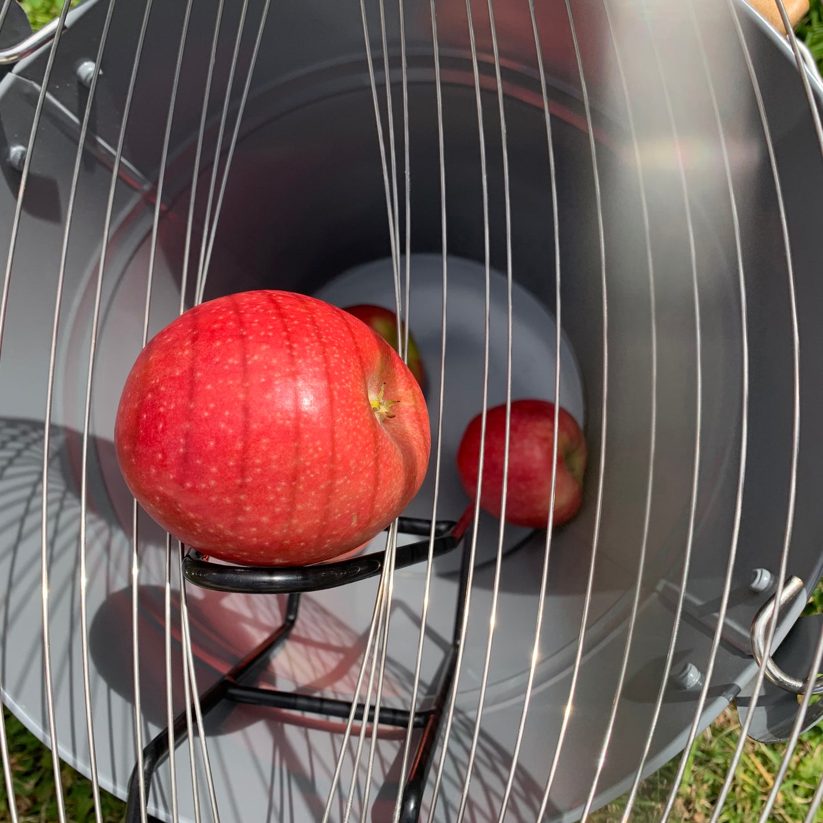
Query: Are the camera and the large red apple located at (273, 430) separated by more than 140mm?
Result: yes
Query: Depth-wise, the surface at (57, 487) or the surface at (173, 404): which comes first?
Result: surface at (173, 404)
Query: Check whether the distance from the camera to the surface at (819, 441) exceeds 200mm.
Result: yes
